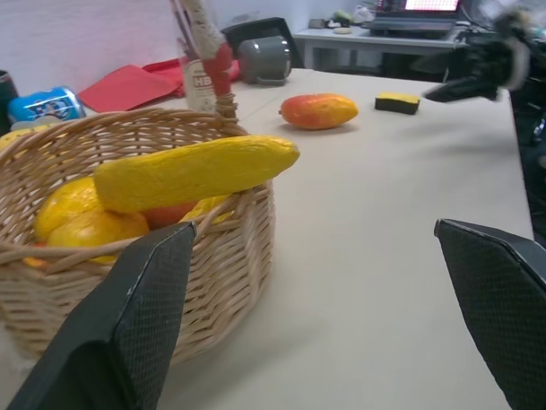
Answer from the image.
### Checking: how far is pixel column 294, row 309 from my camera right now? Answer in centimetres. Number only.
24.7

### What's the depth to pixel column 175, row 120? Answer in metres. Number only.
0.313

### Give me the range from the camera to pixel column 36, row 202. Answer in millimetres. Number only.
252

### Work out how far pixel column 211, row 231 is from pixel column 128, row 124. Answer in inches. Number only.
6.7

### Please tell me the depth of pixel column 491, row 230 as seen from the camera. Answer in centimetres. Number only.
8.2

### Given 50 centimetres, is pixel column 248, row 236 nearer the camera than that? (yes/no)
Yes

